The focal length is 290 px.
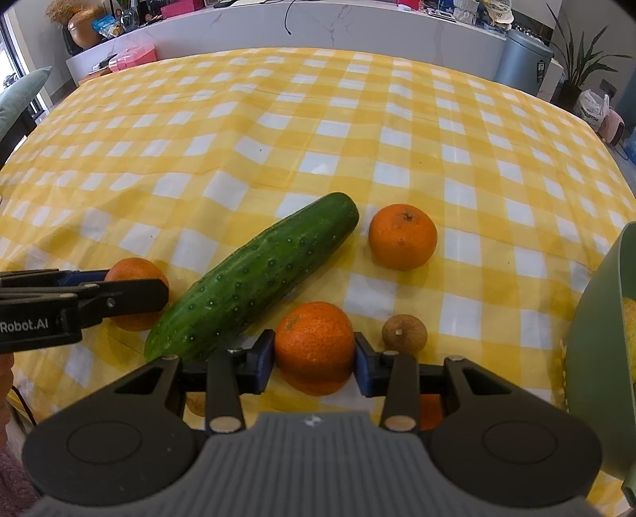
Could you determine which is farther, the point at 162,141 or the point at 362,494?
the point at 162,141

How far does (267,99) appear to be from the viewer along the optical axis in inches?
11.99

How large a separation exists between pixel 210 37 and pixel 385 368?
190.4 centimetres

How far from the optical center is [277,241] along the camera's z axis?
16.5cm

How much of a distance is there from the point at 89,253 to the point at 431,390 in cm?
26.7

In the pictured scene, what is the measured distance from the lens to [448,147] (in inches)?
10.22

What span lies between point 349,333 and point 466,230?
0.480 feet

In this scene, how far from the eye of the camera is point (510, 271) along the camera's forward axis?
0.621 feet

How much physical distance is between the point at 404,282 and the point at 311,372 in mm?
99

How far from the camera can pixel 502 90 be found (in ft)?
1.15

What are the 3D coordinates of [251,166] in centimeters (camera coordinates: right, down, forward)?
(-5.2, -8.8, 24.3)

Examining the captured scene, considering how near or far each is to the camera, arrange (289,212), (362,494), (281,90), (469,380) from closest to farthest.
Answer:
(362,494) → (469,380) → (289,212) → (281,90)

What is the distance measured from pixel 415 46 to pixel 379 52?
0.647 feet

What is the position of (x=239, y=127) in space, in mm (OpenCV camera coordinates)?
(-71, -136, 262)

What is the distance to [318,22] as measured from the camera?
1.16 meters

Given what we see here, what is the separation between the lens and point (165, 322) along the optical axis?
0.14 m

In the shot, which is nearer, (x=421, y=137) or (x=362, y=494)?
(x=362, y=494)

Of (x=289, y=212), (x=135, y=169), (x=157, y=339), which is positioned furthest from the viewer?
(x=135, y=169)

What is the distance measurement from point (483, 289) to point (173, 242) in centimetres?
22.4

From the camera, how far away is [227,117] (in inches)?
10.75

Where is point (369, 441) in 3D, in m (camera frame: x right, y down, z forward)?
(0.011, 0.033, 0.050)

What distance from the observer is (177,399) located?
7.4 cm

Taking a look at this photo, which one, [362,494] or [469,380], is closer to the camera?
[362,494]
